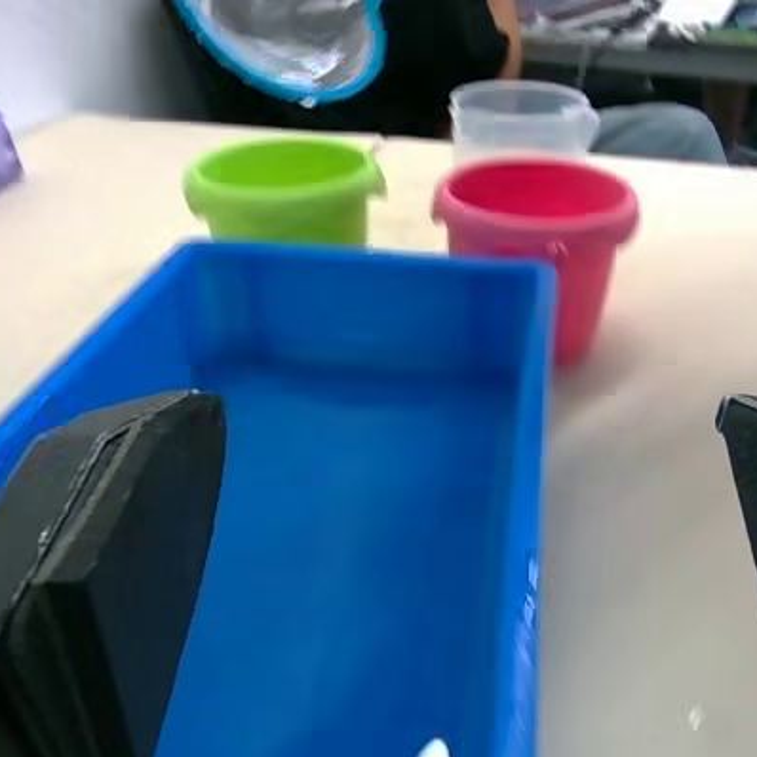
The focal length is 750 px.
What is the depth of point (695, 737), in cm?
23.0
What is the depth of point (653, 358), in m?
0.429
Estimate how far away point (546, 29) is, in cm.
117.0
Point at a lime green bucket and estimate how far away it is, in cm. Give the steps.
Position in the image: (305, 191)
Endpoints: (184, 184), (380, 193)
Size in the image = √((380 - 184)² + (193 - 184)²) = 196 px
Physical size ≈ 10.7 cm
Depth = focal length × physical size / size in the image = 750 × 10.7 / 196 = 40.9 cm
